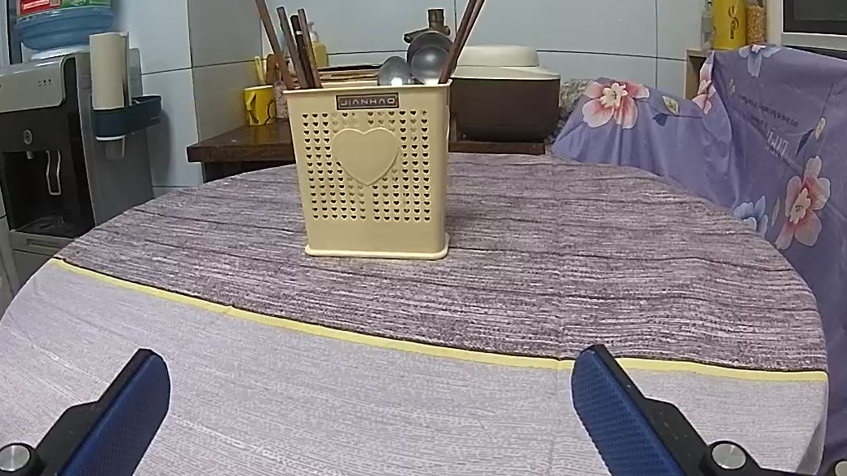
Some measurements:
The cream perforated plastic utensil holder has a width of 0.131 meters.
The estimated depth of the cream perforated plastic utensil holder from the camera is 0.424 meters.
